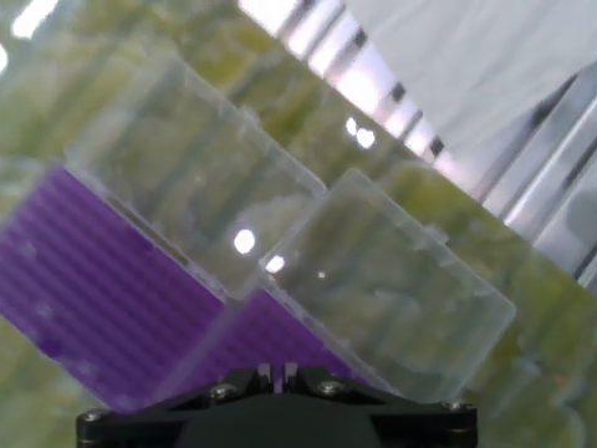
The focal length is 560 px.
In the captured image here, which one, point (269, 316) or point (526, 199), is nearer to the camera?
point (269, 316)

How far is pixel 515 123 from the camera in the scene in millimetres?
352

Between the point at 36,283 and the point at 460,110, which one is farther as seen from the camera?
the point at 460,110

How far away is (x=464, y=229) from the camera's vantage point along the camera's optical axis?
0.347 metres

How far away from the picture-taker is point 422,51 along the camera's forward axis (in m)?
0.350

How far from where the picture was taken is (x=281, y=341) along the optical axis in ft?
0.969

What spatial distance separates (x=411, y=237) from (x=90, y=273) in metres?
0.186

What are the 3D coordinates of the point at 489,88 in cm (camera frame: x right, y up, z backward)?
(11.8, 8.4, -35.1)

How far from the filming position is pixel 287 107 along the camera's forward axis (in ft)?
1.129

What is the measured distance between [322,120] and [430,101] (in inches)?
2.69

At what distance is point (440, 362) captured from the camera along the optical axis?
0.342 meters

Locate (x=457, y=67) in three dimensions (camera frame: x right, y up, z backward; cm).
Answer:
(9.8, 9.7, -35.1)

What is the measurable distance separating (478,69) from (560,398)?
20.7cm

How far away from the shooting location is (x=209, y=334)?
29.4cm

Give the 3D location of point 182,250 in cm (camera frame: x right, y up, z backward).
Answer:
(-7.0, -1.6, -33.7)

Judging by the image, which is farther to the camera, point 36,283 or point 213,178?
point 213,178

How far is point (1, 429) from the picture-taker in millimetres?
330

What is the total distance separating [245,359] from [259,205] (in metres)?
0.094

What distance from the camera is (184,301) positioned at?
29.4 centimetres

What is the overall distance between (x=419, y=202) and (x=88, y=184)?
192mm

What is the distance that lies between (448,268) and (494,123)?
0.094 m
